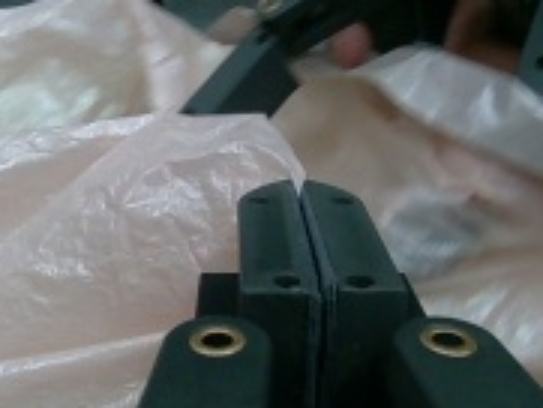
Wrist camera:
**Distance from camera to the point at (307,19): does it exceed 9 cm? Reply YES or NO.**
YES.

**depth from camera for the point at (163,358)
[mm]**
I'd estimate 69 mm.

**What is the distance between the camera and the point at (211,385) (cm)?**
I'd say 6.6 cm.

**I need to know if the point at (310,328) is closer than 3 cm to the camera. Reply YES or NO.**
NO.

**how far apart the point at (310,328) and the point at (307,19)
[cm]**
Best guess: 11.9 cm.

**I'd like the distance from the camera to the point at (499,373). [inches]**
Estimated at 2.7 in.

